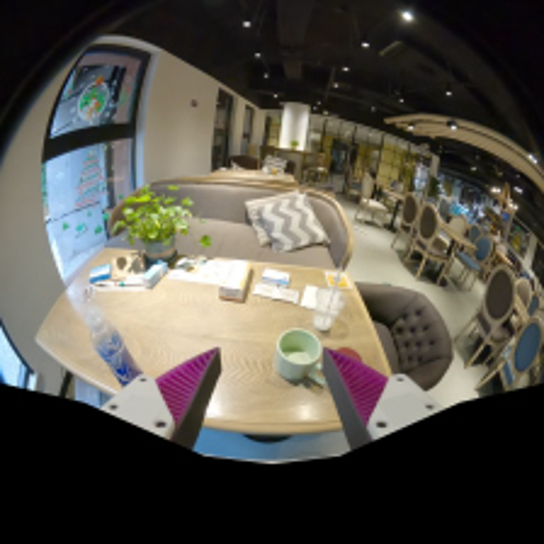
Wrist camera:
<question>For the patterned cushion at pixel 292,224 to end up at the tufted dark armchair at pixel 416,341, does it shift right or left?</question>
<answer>right</answer>
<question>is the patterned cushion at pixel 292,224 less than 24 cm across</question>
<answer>no</answer>
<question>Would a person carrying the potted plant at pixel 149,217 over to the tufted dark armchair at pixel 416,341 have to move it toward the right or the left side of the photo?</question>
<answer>right</answer>
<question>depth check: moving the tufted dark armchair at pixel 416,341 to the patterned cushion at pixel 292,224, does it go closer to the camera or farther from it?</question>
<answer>farther</answer>
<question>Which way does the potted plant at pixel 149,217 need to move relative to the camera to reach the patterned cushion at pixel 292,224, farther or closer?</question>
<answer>farther</answer>
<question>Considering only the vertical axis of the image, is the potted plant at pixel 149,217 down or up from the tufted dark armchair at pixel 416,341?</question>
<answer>up</answer>
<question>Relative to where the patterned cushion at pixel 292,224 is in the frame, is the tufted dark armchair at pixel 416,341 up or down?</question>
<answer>down</answer>
